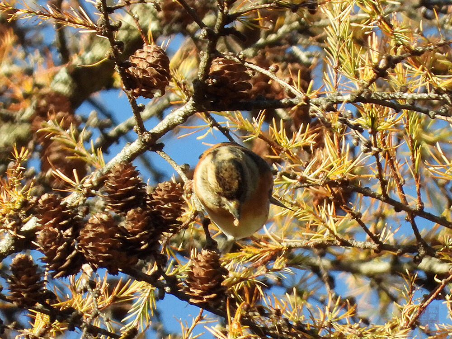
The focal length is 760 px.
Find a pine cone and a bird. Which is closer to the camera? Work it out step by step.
Pine cone: at (206, 280), depth ≈ 41.9 cm
Bird: at (234, 189), depth ≈ 52.9 cm
Comparison: 41.9 < 52.9
Closer: pine cone
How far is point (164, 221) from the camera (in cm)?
44.1
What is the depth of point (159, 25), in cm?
73.0
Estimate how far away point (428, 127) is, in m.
0.584
